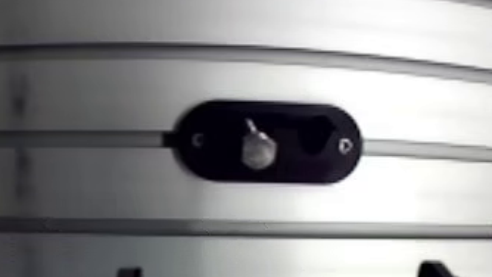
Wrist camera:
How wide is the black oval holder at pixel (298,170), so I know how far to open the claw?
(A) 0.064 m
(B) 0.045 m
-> (B)
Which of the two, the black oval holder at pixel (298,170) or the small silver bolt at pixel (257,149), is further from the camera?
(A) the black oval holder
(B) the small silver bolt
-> (A)
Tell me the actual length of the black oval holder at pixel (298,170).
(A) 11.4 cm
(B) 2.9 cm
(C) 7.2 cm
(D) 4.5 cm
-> (A)
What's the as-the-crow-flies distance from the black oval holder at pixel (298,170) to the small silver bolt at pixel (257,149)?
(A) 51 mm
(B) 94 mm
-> (A)
